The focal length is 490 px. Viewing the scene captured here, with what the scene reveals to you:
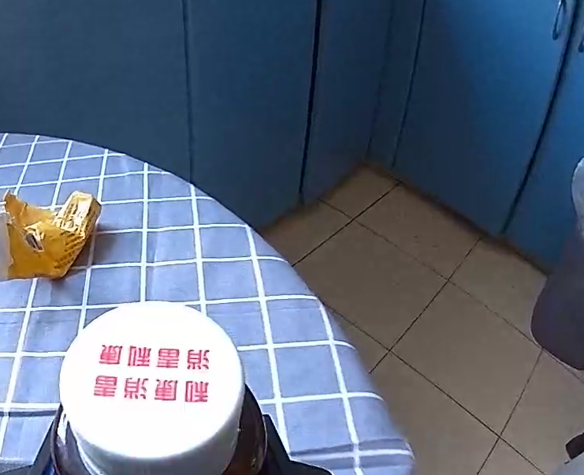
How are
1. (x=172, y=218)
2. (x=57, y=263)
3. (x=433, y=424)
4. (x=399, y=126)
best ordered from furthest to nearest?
(x=399, y=126) → (x=433, y=424) → (x=172, y=218) → (x=57, y=263)

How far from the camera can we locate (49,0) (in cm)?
47.9

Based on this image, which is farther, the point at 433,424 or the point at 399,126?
the point at 399,126

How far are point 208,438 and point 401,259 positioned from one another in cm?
116.7

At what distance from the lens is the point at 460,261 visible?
1.226m

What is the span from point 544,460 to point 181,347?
3.329 ft

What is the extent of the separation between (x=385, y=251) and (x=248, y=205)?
1.235 feet

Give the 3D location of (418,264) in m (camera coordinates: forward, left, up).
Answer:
(1.193, -0.322, -0.060)

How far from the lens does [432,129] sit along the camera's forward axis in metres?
1.272

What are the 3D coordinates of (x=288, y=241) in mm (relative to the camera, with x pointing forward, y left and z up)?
(1181, 7, -8)

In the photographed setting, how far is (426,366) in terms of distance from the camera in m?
0.957

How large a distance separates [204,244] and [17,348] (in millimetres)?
104

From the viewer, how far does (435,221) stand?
4.388 ft

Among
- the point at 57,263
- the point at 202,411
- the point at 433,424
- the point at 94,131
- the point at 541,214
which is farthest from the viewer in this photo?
the point at 541,214

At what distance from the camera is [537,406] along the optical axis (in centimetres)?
91.7

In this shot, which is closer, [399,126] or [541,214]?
[541,214]

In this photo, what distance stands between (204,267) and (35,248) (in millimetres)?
81

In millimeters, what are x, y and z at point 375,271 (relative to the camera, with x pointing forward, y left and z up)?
(1146, -201, -77)

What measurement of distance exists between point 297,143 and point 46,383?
3.177ft

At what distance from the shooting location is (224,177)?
0.938m

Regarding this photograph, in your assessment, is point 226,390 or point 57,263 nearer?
point 226,390

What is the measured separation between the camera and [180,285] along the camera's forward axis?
0.217m

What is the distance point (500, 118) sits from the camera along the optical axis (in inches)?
44.22
